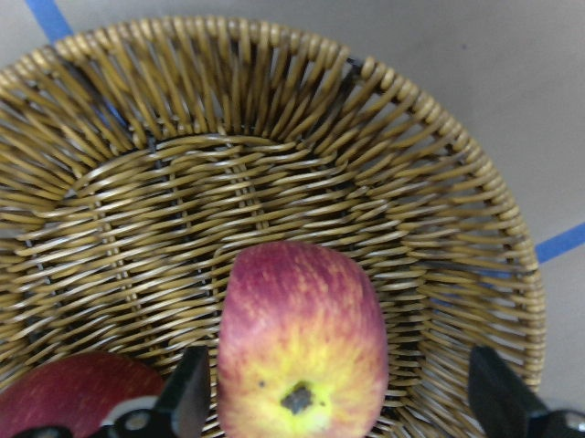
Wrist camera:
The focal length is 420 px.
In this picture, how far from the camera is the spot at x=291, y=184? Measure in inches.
around 7.2 in
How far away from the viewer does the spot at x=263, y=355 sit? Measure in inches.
around 4.8 in
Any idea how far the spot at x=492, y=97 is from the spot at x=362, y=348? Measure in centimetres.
around 12.5 cm
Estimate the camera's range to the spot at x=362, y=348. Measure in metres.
around 0.130 m
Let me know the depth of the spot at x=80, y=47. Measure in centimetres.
around 13.7 cm
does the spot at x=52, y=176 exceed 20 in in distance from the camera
no
